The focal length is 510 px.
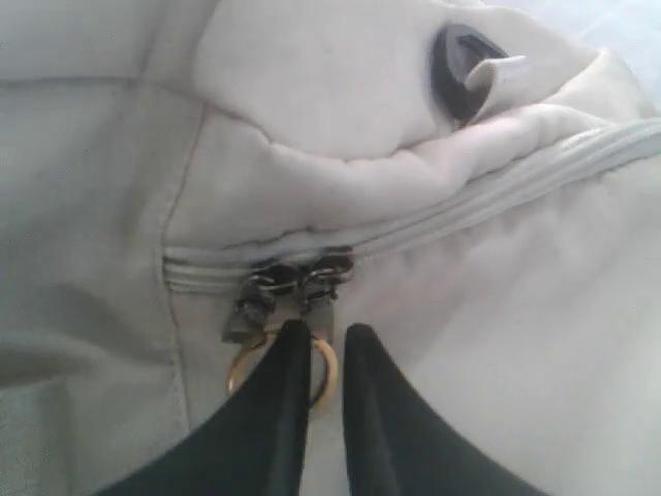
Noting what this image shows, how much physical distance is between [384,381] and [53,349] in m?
0.07

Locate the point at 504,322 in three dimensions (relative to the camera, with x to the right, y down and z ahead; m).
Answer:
(0.052, 0.029, 0.151)

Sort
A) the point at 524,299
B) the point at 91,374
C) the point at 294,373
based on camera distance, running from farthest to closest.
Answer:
the point at 524,299
the point at 91,374
the point at 294,373

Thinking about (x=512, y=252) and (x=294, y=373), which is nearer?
(x=294, y=373)

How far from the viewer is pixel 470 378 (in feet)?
0.46

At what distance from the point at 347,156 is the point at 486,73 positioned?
0.212 feet

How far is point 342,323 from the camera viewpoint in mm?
132

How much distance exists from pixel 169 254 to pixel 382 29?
8.7 centimetres

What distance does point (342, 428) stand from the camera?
0.386 ft

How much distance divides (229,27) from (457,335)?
100 millimetres

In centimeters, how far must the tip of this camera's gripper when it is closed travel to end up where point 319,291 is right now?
1.6

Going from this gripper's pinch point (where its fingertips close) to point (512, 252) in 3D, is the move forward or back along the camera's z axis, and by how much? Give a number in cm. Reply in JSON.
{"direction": "forward", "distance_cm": 3.7}

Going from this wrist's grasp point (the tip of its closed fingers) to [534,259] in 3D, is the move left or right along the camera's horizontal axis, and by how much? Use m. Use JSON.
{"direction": "right", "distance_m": 0.065}

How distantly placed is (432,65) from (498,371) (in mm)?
96

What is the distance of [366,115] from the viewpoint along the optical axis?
0.443 feet

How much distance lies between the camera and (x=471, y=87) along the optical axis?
6.45 inches

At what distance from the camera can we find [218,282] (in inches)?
4.75

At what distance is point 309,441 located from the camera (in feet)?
0.39

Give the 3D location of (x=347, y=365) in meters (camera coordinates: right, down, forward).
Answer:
(0.004, 0.029, 0.105)

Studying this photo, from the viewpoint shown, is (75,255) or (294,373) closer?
(294,373)

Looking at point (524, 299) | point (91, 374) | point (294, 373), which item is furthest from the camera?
point (524, 299)

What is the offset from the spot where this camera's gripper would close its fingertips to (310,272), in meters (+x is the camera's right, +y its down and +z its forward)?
(-0.004, -0.021, 0.004)

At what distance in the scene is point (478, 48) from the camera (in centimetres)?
17.7

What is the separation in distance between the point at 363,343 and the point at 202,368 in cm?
4.1

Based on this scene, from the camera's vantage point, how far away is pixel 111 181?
117 millimetres

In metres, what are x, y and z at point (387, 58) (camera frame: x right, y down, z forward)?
(0.017, -0.048, 0.147)
